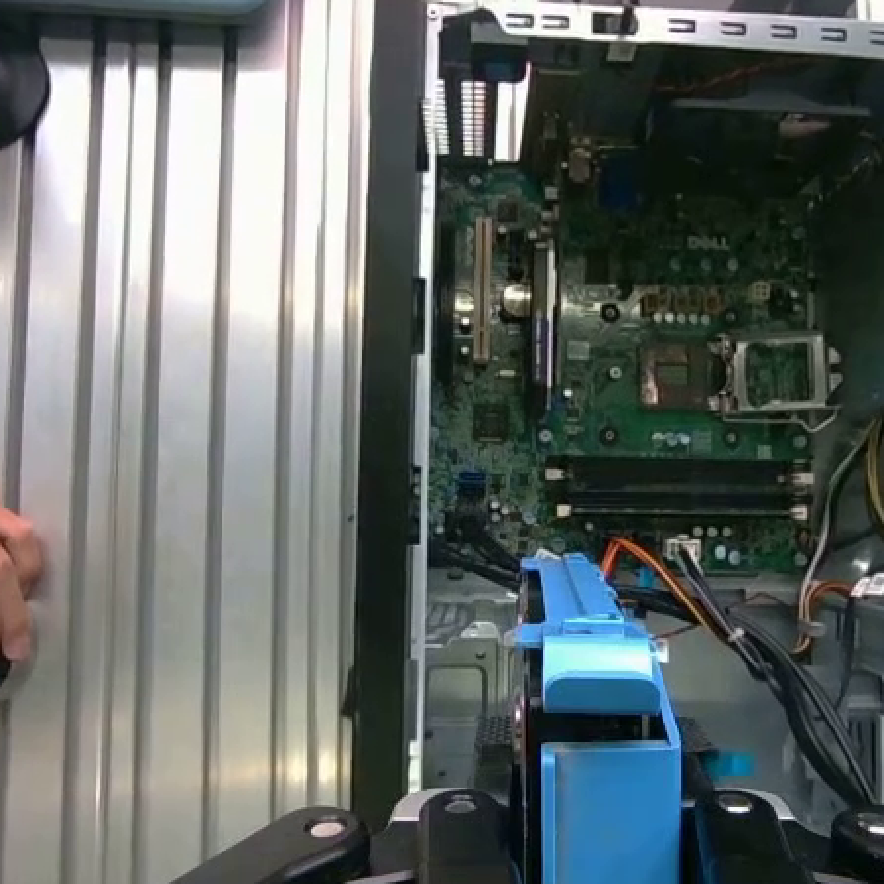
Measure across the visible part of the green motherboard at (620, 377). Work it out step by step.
Physical size ≈ 20.1 cm
Opposite edges: (609, 534), (633, 206)
Apparent size = √((633 - 609)² + (534 - 206)²) = 329 px
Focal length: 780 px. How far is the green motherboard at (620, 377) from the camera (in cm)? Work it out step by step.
Depth = focal length × physical size / apparent size = 780 × 20.1 / 329 = 47.7 cm
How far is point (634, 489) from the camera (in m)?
0.46
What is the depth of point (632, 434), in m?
0.47
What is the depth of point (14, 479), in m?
0.46
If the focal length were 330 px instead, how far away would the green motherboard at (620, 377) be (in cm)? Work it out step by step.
Depth = focal length × physical size / apparent size = 330 × 20.1 / 329 = 20.2 cm
